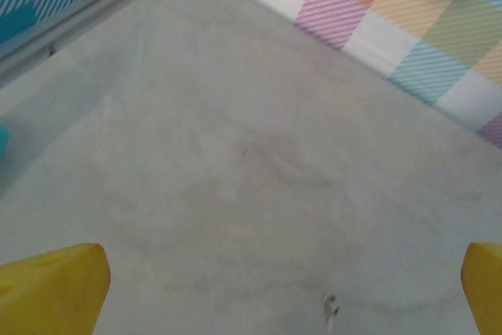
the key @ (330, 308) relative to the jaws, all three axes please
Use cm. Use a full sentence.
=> In the end effector's own frame, reaching the key @ (330, 308) takes a move of 4.3 centimetres right, 21.3 centimetres down and 14.6 centimetres forward.
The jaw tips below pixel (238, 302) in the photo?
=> No.
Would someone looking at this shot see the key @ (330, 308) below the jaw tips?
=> Yes.
